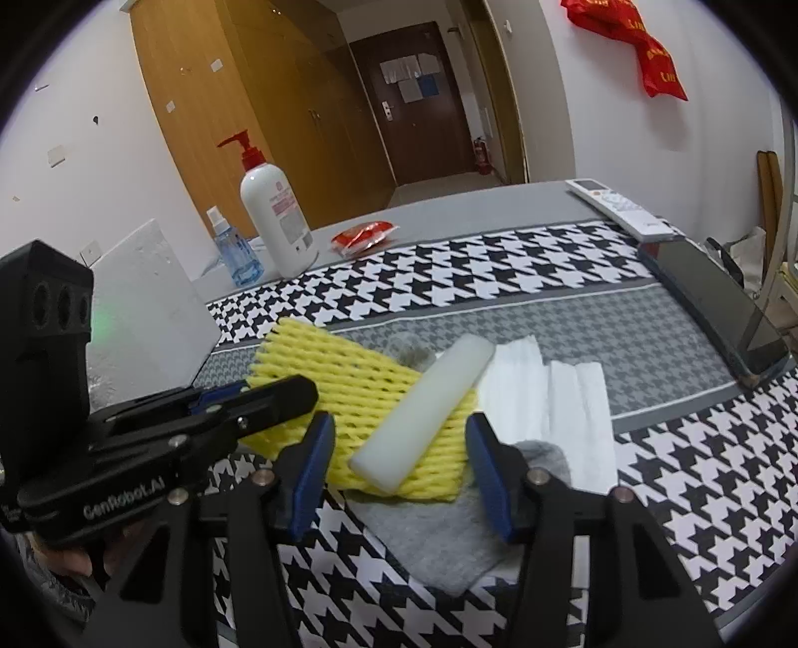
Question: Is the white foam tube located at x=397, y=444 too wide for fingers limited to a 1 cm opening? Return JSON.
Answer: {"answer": true}

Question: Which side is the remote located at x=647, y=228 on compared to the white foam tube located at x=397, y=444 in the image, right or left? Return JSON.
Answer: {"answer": "right"}

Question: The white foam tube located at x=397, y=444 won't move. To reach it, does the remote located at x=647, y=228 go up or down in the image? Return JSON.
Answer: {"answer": "down"}

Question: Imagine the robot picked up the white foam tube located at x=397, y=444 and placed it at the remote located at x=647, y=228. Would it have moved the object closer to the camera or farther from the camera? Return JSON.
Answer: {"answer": "farther"}

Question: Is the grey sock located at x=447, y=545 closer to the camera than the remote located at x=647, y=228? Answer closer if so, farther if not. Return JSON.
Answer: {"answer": "closer"}

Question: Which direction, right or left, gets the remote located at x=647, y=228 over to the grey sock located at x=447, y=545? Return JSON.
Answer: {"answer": "left"}

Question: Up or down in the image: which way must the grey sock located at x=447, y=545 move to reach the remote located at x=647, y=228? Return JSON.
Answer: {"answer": "up"}

